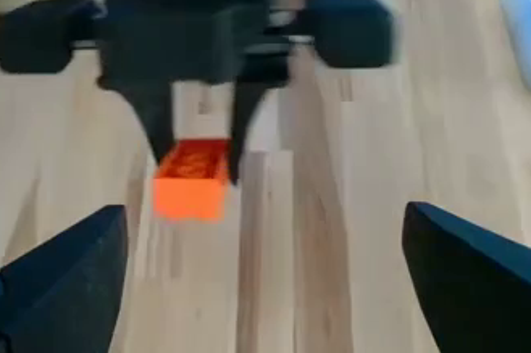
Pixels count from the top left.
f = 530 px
The real-world width of the block seen at (191, 179) is close to 4 centimeters.
The scene depth at the block seen at (191, 179) is 27 centimeters.
